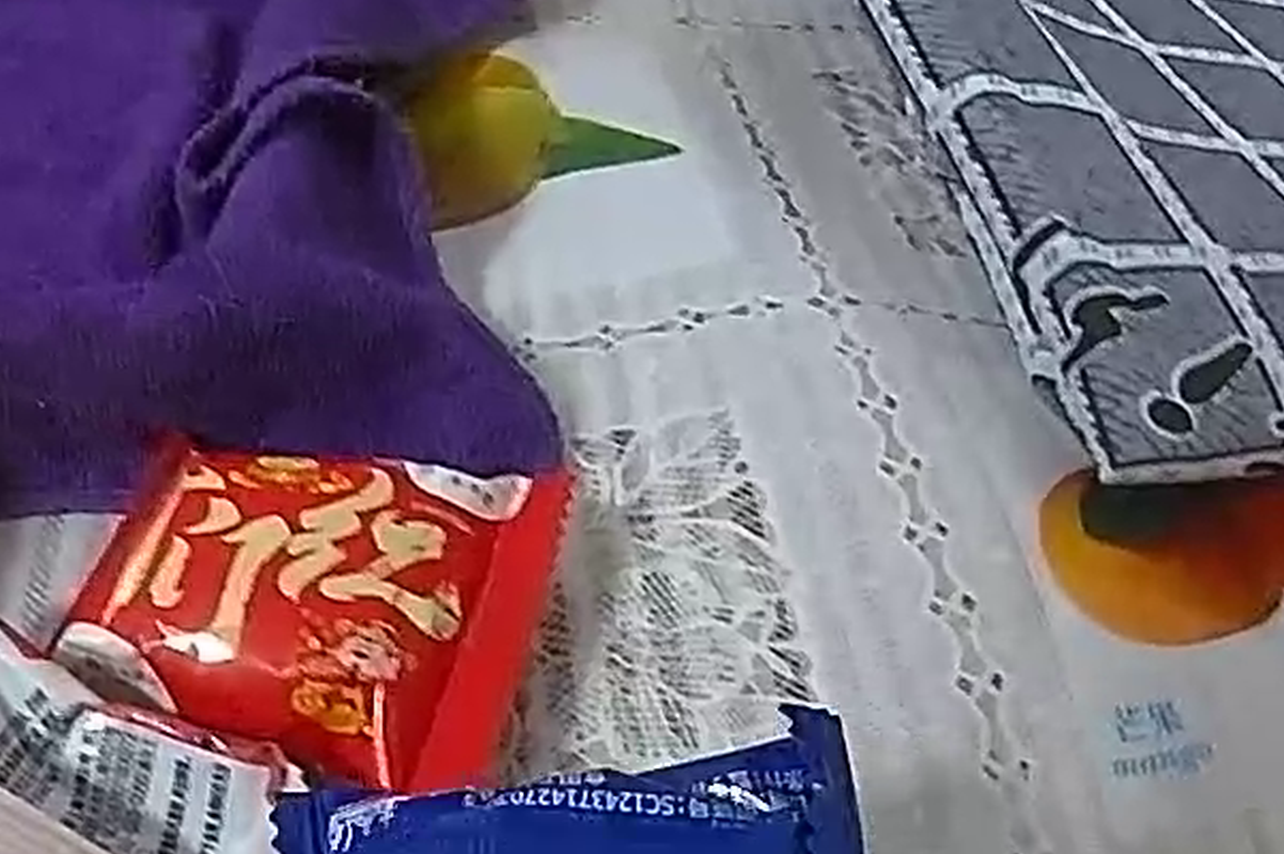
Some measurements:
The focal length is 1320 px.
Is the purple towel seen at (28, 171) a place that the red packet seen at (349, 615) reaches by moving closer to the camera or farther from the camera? farther
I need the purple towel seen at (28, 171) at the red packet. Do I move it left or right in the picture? right
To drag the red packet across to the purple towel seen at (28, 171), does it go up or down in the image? up
